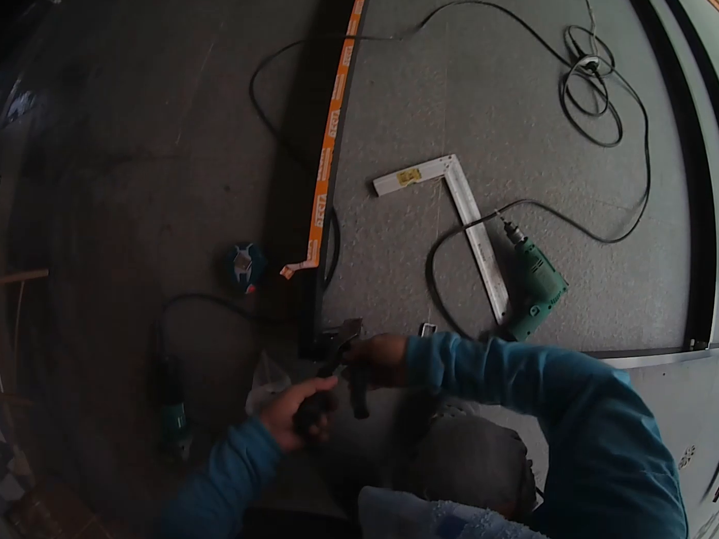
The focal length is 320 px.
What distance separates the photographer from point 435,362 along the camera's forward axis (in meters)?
0.35

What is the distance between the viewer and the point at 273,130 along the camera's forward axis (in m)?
0.60

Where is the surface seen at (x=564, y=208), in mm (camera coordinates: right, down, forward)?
(448, -137, 579)

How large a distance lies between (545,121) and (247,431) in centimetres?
82.2

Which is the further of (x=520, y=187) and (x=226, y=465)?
(x=520, y=187)

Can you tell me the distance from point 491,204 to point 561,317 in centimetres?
29.2

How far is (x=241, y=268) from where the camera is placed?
565 millimetres

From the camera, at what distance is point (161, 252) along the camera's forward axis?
601mm

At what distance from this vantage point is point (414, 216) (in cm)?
59.2

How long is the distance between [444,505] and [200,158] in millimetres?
734

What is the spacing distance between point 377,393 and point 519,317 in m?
0.32

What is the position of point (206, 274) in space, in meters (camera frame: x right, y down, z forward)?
(-0.316, 0.010, 0.594)

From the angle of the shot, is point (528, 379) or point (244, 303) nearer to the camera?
point (528, 379)

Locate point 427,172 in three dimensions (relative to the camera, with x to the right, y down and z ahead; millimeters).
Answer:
(129, -188, 577)

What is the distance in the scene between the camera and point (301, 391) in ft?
1.18

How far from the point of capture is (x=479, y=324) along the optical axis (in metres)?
0.58

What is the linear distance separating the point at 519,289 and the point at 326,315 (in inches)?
14.91

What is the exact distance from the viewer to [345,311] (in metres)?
0.59

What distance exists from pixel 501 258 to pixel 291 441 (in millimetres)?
494

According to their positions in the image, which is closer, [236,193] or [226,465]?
[226,465]

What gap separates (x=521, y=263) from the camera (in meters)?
0.55
